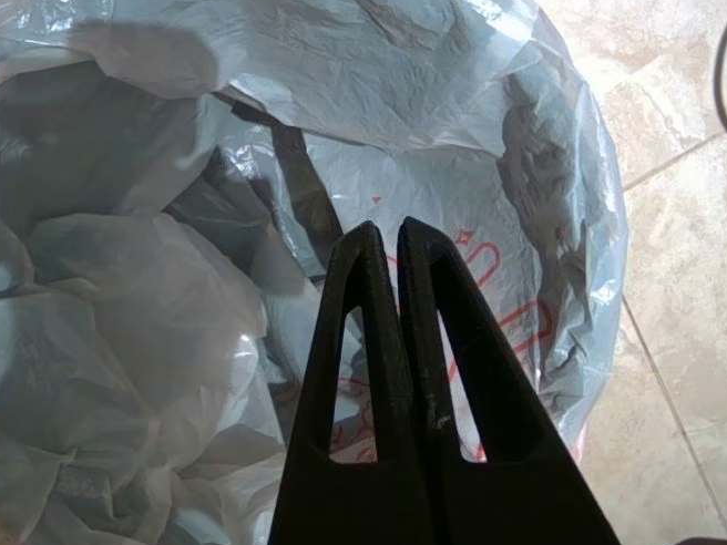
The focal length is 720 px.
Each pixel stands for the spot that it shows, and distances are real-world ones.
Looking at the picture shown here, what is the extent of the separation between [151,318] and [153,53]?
5.16 inches

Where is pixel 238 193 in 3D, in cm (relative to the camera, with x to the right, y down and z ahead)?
(-7.4, -4.6, 41.9)

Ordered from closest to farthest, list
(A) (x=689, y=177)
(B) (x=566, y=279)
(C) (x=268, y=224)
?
(B) (x=566, y=279) → (C) (x=268, y=224) → (A) (x=689, y=177)

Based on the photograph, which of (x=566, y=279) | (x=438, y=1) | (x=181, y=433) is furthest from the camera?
(x=181, y=433)

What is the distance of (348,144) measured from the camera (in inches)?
13.92

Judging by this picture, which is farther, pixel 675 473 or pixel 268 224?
pixel 675 473

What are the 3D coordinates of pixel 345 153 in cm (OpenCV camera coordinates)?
(-1.0, -5.9, 35.6)

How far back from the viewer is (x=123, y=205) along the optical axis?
0.356 metres

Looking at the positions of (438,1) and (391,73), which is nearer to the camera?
(438,1)

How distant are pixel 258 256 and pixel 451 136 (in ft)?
0.579

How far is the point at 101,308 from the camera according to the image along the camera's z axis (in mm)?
313

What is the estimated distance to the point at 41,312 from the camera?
280 millimetres

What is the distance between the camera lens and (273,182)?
41.8 centimetres

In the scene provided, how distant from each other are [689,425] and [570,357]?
414mm

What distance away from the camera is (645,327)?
0.581m

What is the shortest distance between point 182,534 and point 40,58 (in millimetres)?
190

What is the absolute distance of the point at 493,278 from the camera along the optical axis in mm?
298

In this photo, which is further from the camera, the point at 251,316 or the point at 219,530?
the point at 251,316

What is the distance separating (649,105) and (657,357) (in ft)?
0.654

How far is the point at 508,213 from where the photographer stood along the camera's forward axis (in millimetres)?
292

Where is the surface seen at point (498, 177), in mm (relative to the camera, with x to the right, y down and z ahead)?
(53, -38, 293)

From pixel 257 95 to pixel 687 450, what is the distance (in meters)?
0.501

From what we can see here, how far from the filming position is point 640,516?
62.6 cm
